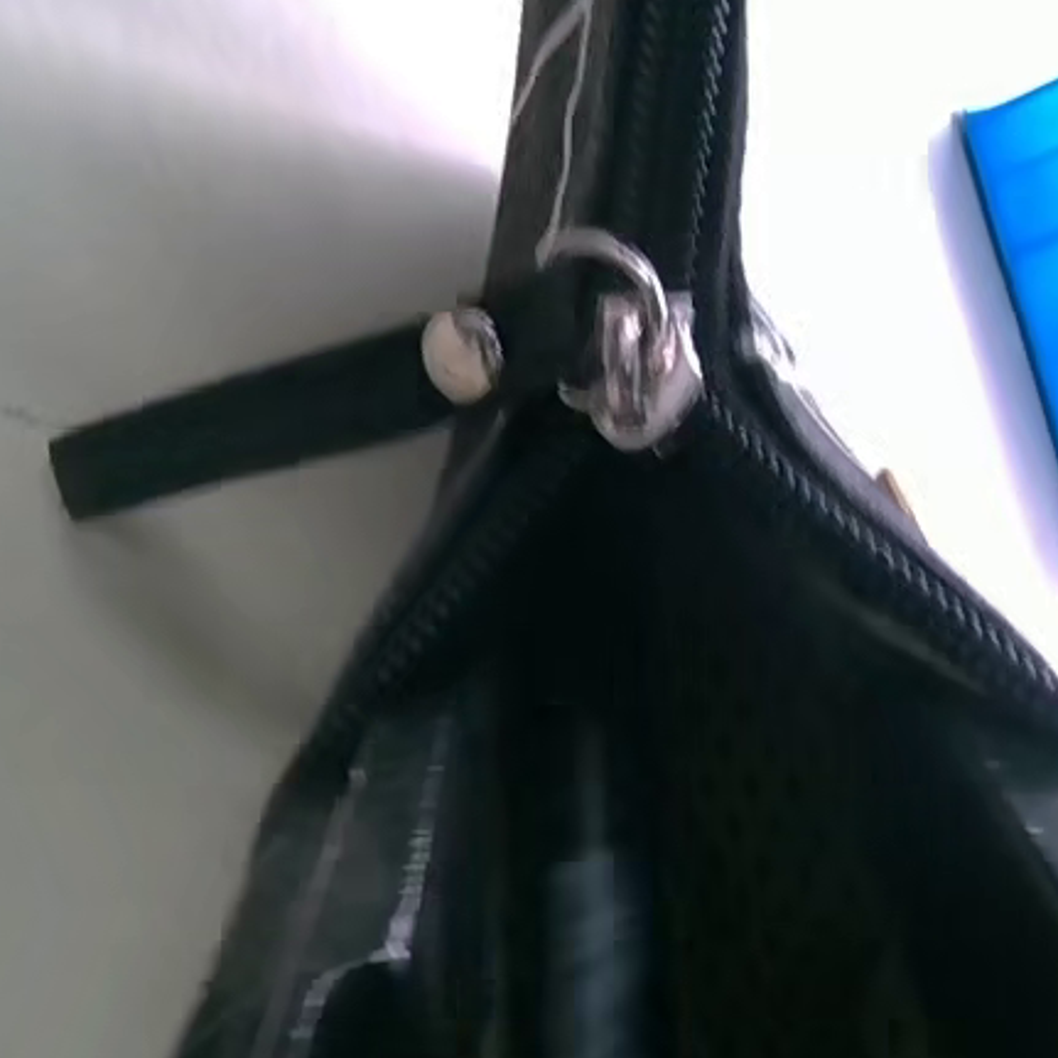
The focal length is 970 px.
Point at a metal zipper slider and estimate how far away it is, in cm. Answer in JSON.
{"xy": [644, 391], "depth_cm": 6.6}
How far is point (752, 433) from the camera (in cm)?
6.7
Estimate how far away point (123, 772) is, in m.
0.088
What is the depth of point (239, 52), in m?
0.115
